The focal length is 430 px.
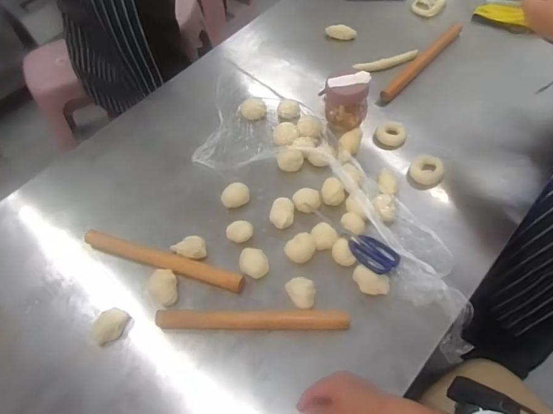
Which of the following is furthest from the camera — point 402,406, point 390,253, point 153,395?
point 390,253

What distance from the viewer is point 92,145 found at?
0.94m

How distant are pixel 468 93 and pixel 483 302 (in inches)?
18.27

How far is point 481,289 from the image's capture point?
92.8 cm

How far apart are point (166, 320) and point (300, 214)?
0.28 meters

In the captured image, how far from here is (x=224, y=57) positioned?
3.387ft

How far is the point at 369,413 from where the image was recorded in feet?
1.71

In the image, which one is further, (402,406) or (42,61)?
(42,61)

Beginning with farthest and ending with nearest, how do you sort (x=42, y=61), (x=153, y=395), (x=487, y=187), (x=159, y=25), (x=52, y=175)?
(x=42, y=61) > (x=159, y=25) > (x=52, y=175) > (x=487, y=187) > (x=153, y=395)

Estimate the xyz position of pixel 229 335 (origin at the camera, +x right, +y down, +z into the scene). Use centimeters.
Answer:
(-7.3, 19.9, 65.9)

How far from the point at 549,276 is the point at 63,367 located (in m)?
0.88

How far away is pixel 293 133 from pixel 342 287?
327mm

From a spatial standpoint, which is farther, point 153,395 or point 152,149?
point 152,149

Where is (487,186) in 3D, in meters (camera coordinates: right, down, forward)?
(0.389, -0.038, 0.781)

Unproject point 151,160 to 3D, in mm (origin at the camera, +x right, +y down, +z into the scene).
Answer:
(-262, -98, 894)

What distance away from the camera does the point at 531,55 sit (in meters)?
0.94

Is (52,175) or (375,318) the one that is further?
(52,175)

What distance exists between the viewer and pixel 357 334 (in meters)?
0.65

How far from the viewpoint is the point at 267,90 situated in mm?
961

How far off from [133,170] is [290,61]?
1.449 feet

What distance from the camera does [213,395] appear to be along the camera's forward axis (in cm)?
61.6

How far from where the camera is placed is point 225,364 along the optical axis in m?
0.64

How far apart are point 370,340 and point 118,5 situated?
3.205 ft
